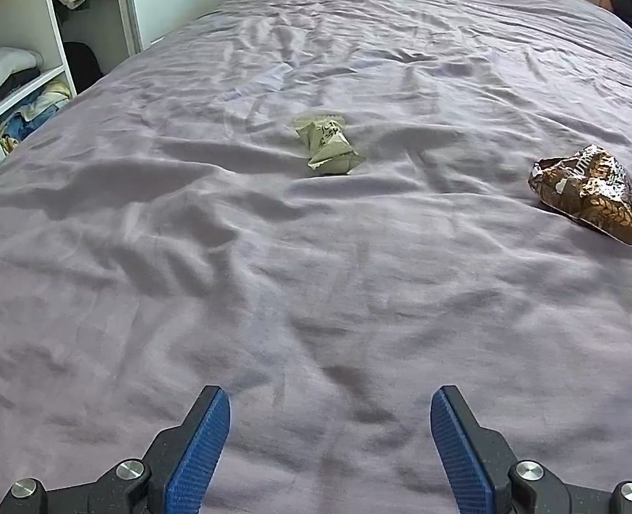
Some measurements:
Who's farther from the camera here, point (90,112) or point (502,496)? point (90,112)
How long would a straight line from point (530,238) to point (90,112) be, in centimetres? No need to be exact. 48
Okay, point (390,375) versus point (112,203): which one's closer to the camera? point (390,375)
